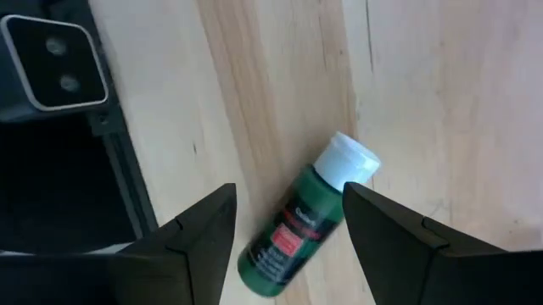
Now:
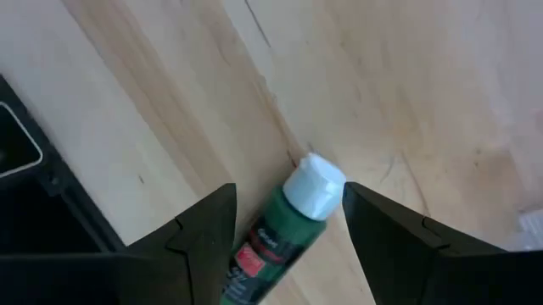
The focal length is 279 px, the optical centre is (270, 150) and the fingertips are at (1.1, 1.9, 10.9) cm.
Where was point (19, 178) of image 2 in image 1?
[75, 111]
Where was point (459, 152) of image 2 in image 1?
[499, 219]
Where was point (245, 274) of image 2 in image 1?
[282, 253]
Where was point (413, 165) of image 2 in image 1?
[455, 215]
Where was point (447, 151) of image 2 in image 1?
[490, 213]
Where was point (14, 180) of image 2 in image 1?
[71, 112]
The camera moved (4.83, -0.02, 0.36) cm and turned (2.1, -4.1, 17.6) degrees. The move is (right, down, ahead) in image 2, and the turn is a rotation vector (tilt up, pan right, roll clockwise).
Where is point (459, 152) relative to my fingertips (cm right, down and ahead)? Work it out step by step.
In image 1: (499, 219)
Lens distortion: small
Corrected for the turn = (499, 219) rotated by (-2.1, 4.1, -17.6) degrees = (549, 154)
Parallax in x = 549 - 459 = 90 px
Pixels from centre = 549 - 270 = 279 px
Depth = (focal length * move right - pixels from centre * move ahead) / parallax = (279 * 4.83 - 279 * 0.36) / 90 = (1347.57 - 100.44) / 90 = 1247.13 / 90 = 13.9 cm
Right of the camera = (x - centre x) * depth / focal length = (459 - 270) * 13.9 / 279 = 9.4 cm
Down from the camera = (y - centre y) * depth / focal length = (152 - 150) * 13.9 / 279 = 0.1 cm
From the fingertips = (right, down, depth) - fingertips = (9.4, 0.1, 13.9) - (1.1, 1.9, 10.9) = (8.3, -1.8, 3.0) cm
Is that point where the fingertips would close? no
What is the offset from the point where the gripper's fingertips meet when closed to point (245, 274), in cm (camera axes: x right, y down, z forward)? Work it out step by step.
In image 1: (282, 253)
Lens distortion: small
Corrected for the turn = (282, 253) rotated by (-2.1, 4.1, -17.6) degrees = (335, 254)
Parallax in x = 335 - 245 = 90 px
Pixels from centre = 335 - 270 = 65 px
Depth = (focal length * move right - pixels from centre * move ahead) / parallax = (279 * 4.83 - 65 * 0.36) / 90 = (1347.57 - 23.4) / 90 = 1324.17 / 90 = 14.7 cm
Right of the camera = (x - centre x) * depth / focal length = (245 - 270) * 14.7 / 279 = -1.3 cm
Down from the camera = (y - centre y) * depth / focal length = (274 - 150) * 14.7 / 279 = 6.5 cm
From the fingertips = (right, down, depth) - fingertips = (-1.3, 6.5, 14.7) - (1.1, 1.9, 10.9) = (-2.4, 4.6, 3.8) cm
Is that point where the fingertips would close? no
